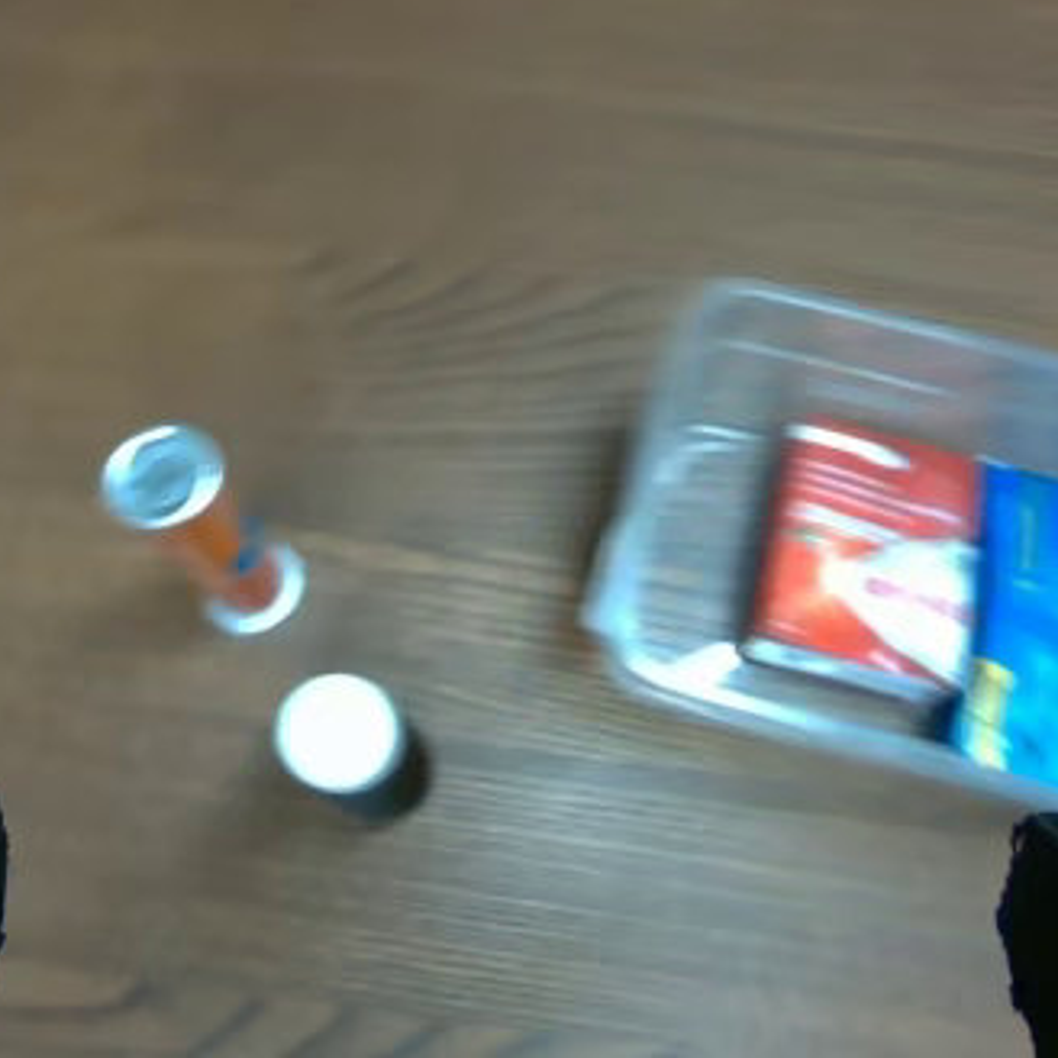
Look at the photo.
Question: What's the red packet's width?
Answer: 7.2 centimeters

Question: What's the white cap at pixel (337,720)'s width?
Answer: 3.3 centimeters

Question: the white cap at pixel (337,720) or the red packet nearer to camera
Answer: the white cap

